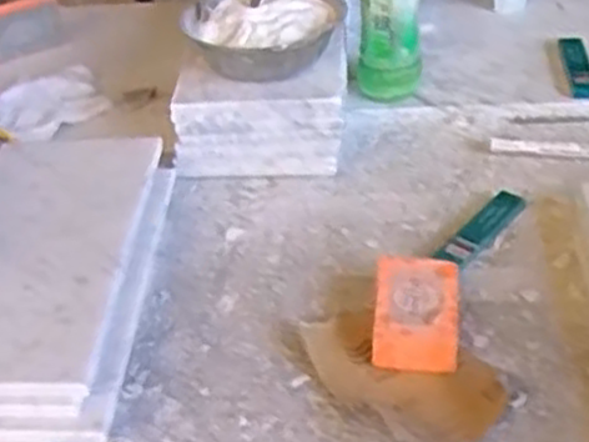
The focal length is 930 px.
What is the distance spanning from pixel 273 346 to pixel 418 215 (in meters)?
0.20

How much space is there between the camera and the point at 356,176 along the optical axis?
34.35 inches

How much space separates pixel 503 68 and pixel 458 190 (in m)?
0.21

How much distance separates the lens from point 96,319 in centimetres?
64.5

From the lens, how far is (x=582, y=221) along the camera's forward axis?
769 millimetres

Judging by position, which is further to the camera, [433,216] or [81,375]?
[433,216]

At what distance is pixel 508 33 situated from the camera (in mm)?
1046

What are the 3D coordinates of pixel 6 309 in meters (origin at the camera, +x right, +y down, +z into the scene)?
(-0.208, 0.064, 0.657)

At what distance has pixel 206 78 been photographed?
0.85 meters

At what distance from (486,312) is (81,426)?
31.4 cm

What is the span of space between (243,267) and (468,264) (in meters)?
0.18

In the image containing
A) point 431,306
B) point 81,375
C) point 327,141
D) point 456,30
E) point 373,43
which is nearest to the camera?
point 81,375

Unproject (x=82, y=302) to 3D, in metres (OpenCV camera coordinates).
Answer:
(-0.153, 0.059, 0.659)

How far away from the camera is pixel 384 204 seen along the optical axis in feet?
2.76

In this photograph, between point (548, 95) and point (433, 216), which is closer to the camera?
point (433, 216)

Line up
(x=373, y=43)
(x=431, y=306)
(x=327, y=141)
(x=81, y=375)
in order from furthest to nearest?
1. (x=373, y=43)
2. (x=327, y=141)
3. (x=431, y=306)
4. (x=81, y=375)

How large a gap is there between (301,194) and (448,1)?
1.317 feet

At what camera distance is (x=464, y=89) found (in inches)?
38.44

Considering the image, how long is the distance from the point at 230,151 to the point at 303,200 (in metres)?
0.08

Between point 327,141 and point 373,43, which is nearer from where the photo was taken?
point 327,141

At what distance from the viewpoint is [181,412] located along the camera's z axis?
0.64m

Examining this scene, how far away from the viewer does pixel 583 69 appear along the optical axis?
972 mm

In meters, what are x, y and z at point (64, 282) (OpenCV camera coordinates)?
(-0.171, 0.046, 0.676)
